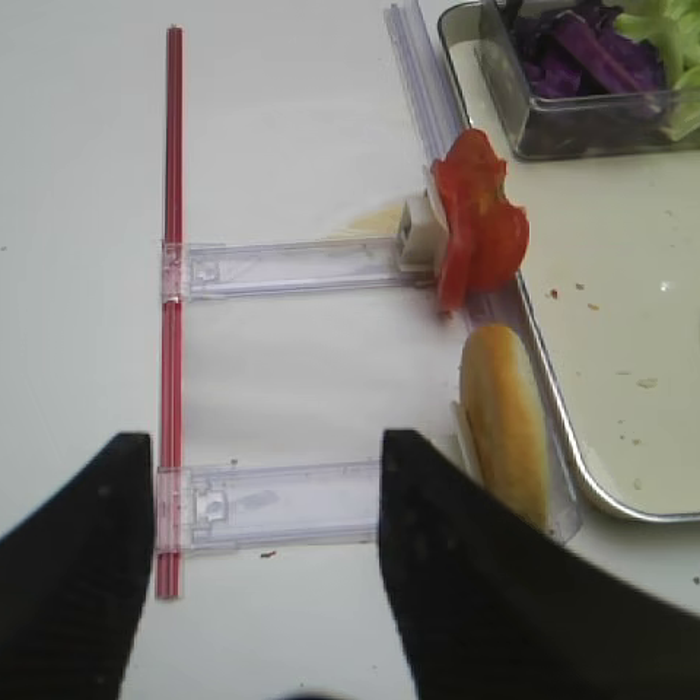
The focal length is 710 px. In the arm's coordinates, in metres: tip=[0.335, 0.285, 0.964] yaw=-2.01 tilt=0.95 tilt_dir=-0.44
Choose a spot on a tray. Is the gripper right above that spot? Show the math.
Tray: at (626, 266)
Where the gripper would land: (262, 661)
Offset right in the image: about 0.204 m
Offset up in the image: about 0.198 m
Image right, in the arm's axes = (cos(yaw), sin(yaw)) = (cos(-2.01), sin(-2.01)) = (-0.425, -0.905)
Image up, in the arm's axes = (-sin(yaw), cos(yaw)) = (0.905, -0.425)
Move = offset right * image right + offset up * image up = 0.204 * (-0.425, -0.905) + 0.198 * (0.905, -0.425) = (0.092, -0.269) m
New position = tip + move = (0.335, 0.285) + (0.092, -0.269) = (0.427, 0.016) m
Distance to move = sqrt(0.092^2 + (-0.269)^2) = 0.284 m
Lined up (within 0.02 m)? 0.284 >= 0.02, so no
